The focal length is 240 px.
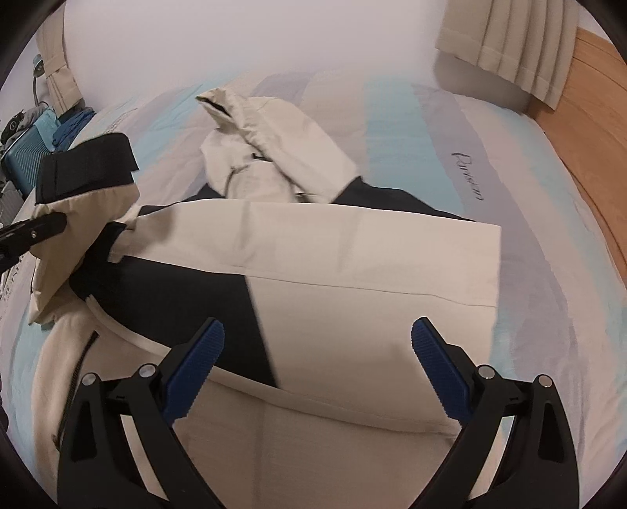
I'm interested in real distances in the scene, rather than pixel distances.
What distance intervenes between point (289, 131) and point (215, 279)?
0.993 feet

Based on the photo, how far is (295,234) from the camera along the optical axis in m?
0.24

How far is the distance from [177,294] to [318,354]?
142 mm

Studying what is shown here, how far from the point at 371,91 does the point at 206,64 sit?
23.07 inches

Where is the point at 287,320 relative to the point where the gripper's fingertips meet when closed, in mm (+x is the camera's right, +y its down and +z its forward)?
(-26, 16, 62)

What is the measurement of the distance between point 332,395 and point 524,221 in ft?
1.36

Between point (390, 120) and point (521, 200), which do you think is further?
point (390, 120)

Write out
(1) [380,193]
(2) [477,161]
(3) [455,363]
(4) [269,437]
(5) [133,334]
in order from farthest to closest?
(2) [477,161], (1) [380,193], (5) [133,334], (4) [269,437], (3) [455,363]

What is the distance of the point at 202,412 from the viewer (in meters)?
0.15

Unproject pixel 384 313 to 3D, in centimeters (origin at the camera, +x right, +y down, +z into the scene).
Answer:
(5.4, 4.6, 19.0)

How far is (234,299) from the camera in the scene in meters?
0.20

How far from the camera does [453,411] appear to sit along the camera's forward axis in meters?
0.06

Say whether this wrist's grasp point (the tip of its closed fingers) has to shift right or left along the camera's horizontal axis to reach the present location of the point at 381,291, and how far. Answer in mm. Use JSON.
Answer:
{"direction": "right", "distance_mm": 54}

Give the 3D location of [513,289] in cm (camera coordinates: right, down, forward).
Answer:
(24.5, 4.2, 23.0)

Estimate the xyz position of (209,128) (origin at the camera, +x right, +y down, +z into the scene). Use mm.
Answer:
(-245, -289, 453)

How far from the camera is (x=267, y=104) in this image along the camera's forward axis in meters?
0.41

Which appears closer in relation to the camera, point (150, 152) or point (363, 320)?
point (363, 320)

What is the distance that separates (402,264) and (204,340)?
17.9 centimetres

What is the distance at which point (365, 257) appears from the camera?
0.22 meters

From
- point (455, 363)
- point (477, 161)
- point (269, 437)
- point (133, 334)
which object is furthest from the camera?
point (477, 161)

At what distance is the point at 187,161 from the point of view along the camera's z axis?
1.266ft

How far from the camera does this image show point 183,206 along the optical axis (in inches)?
9.93

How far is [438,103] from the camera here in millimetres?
510

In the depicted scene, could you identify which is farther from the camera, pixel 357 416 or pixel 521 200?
pixel 521 200

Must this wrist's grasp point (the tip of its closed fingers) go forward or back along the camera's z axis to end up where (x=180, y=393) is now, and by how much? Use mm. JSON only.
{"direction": "back", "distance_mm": 67}

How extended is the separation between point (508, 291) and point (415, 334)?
225 millimetres

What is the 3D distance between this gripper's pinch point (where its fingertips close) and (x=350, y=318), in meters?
0.07
